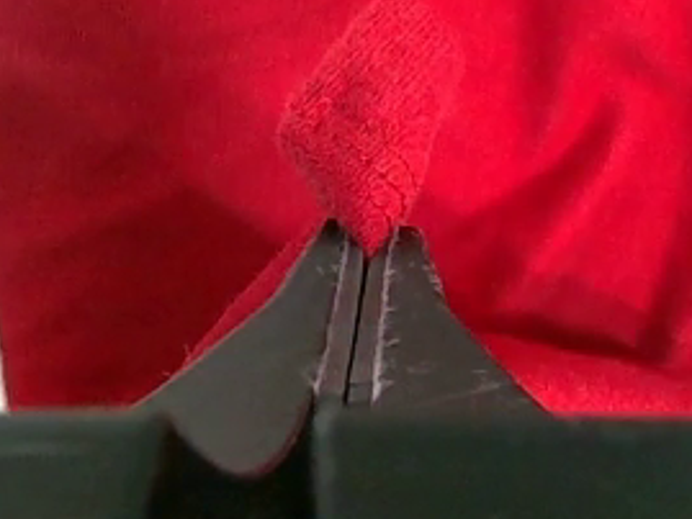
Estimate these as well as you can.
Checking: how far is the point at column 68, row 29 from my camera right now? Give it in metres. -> 0.233 m
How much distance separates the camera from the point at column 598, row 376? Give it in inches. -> 12.3 in
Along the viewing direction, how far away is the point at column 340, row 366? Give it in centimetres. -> 9.3 cm
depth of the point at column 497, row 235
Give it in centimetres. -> 28.8 cm
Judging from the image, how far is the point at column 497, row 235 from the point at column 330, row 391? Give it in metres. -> 0.206 m
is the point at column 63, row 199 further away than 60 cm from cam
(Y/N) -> N
